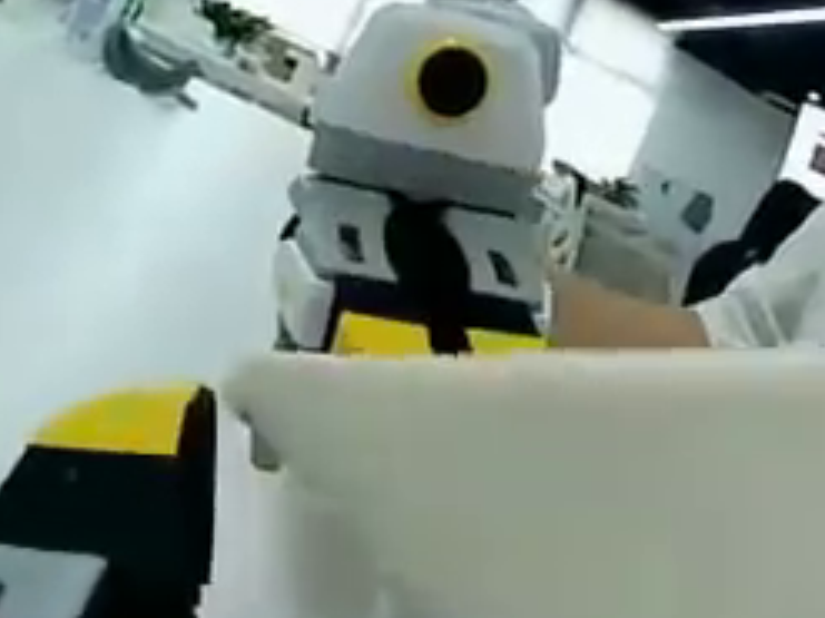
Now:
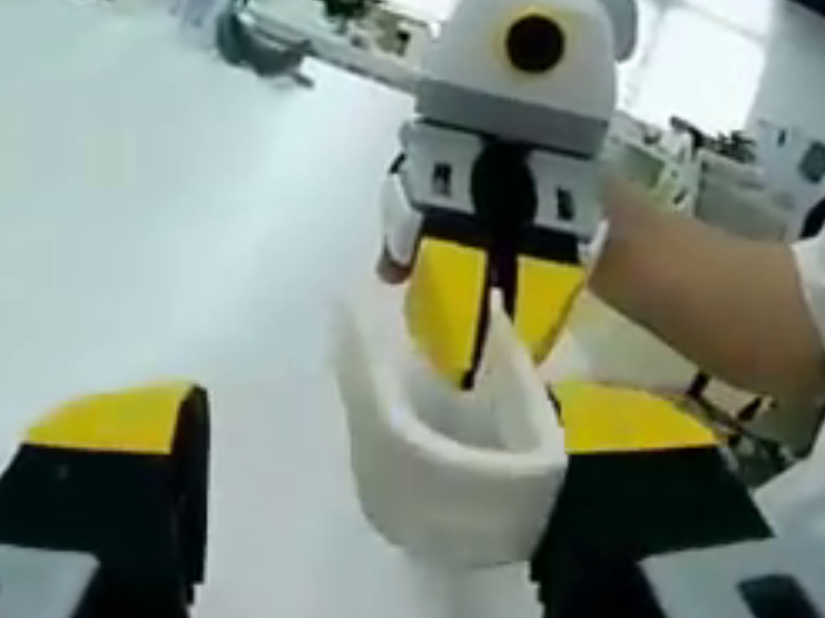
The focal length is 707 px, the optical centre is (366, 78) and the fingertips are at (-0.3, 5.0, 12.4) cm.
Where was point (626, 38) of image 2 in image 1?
[550, 81]
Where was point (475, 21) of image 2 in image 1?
[382, 52]
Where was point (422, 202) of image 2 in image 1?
[331, 270]
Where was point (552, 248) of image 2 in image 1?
[500, 318]
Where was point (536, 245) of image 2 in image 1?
[480, 315]
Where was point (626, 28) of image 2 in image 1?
[550, 69]
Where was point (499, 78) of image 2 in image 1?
[410, 121]
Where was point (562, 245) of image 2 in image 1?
[512, 314]
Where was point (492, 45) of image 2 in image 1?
[403, 81]
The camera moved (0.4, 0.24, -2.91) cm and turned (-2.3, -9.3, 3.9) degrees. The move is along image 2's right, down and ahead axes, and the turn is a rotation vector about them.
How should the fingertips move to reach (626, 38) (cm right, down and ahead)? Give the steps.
In image 1: (550, 81)
Lens distortion: too large to triangulate
Depth by eye ≈ 28.8 cm
Right of the camera ≈ 11.1 cm
Down from the camera ≈ -1.7 cm
From the fingertips = (right, down, depth) − fingertips = (11.1, -1.7, 28.8) − (-0.3, 5.0, 12.4) = (11.4, -6.7, 16.4) cm
Between the fingers? no
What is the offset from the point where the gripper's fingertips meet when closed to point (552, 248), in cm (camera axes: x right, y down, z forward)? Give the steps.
In image 1: (500, 318)
Lens distortion: too large to triangulate
Depth by eye ≈ 21.3 cm
Right of the camera ≈ 5.9 cm
Down from the camera ≈ 5.4 cm
From the fingertips = (right, down, depth) − fingertips = (5.9, 5.4, 21.3) − (-0.3, 5.0, 12.4) = (6.2, 0.4, 8.9) cm
Between the fingers? no
